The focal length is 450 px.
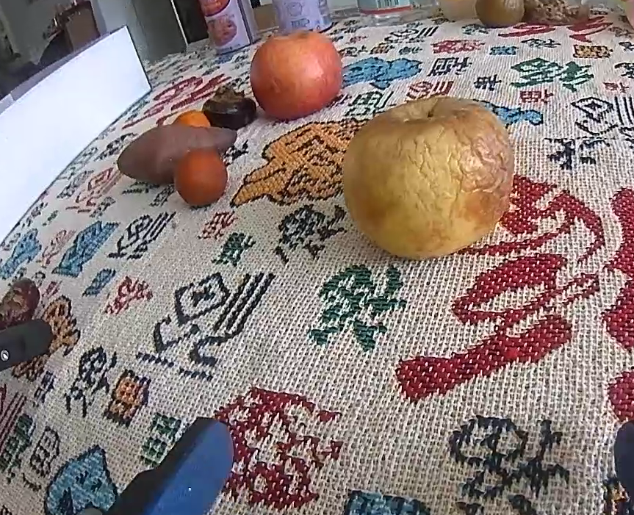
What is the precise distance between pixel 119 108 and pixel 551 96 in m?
0.480

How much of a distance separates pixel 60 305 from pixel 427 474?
230 millimetres

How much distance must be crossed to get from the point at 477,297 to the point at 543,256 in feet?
0.107

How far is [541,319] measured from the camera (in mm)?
138

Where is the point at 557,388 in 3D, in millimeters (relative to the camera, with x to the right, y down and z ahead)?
(71, 39, 117)

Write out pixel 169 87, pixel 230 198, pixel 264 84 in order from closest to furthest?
1. pixel 230 198
2. pixel 264 84
3. pixel 169 87

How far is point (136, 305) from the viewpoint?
21.4cm

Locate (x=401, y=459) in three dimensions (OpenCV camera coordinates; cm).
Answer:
(2.2, 5.8, 11.9)

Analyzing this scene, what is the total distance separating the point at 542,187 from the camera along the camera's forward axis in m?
0.185

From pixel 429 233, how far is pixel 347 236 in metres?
0.054

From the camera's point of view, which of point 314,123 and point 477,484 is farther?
point 314,123

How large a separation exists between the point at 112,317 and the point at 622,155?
266 millimetres

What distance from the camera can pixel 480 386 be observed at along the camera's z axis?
0.418 ft

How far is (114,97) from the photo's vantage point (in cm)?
49.7

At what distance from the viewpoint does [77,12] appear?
336.3cm

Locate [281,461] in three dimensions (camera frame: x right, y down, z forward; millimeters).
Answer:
(-13, 62, 131)

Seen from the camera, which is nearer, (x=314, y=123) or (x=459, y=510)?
(x=459, y=510)

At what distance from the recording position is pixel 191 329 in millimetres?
187

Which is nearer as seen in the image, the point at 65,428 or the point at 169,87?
the point at 65,428

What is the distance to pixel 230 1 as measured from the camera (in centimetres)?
52.2

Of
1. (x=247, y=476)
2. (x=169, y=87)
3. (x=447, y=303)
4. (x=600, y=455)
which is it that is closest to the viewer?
(x=600, y=455)

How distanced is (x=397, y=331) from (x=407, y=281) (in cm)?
2.3

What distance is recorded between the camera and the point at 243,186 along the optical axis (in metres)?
0.261
